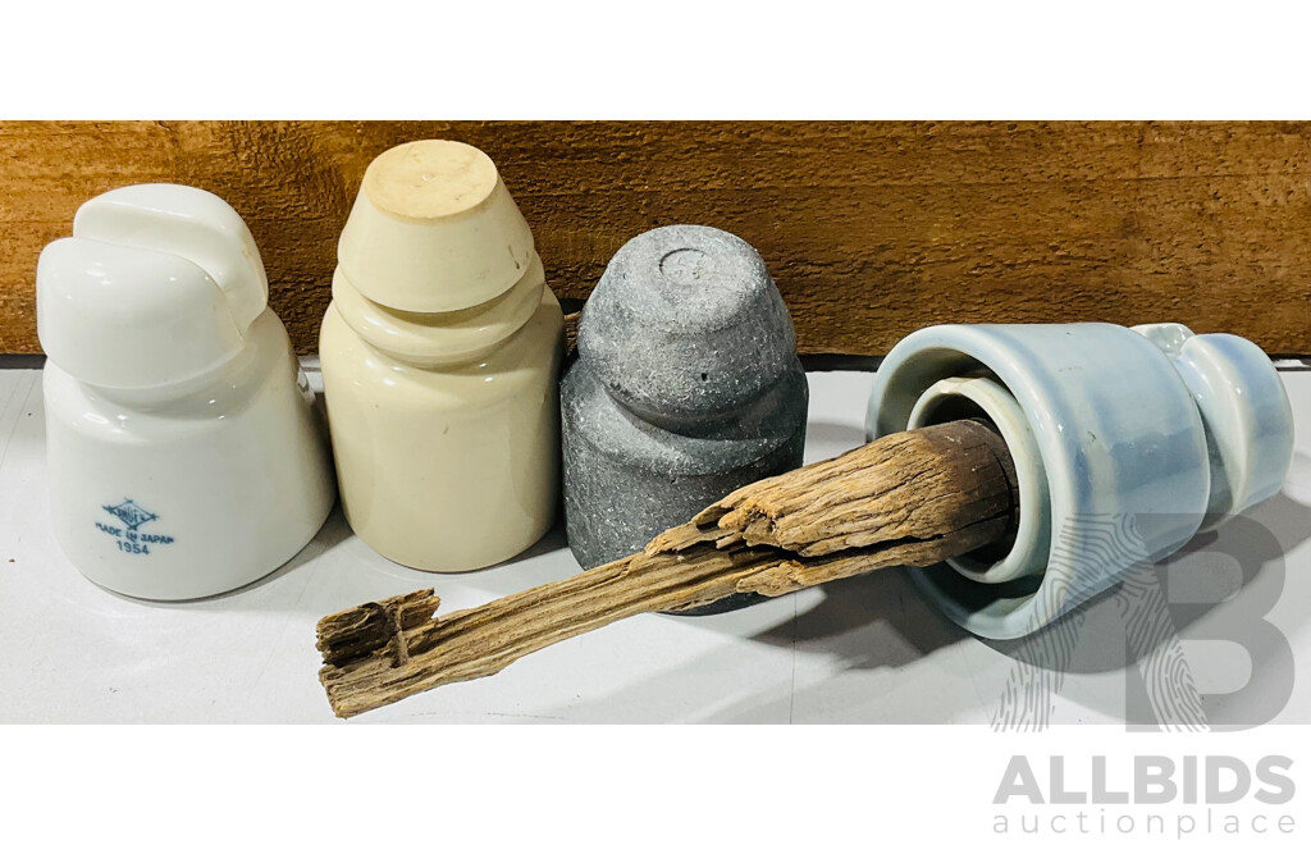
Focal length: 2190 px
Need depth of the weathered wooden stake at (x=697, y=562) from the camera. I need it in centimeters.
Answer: Approx. 57.6 centimeters.
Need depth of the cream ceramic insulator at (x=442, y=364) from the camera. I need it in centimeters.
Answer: Approx. 58.6 centimeters.
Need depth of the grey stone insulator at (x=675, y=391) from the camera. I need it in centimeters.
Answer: Approx. 57.2 centimeters.
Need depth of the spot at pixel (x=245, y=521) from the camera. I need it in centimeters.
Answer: Approx. 61.1 centimeters.
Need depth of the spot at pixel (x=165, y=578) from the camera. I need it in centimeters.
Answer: Approx. 61.2 centimeters.
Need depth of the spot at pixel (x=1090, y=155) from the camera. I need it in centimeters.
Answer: Approx. 65.7 centimeters.
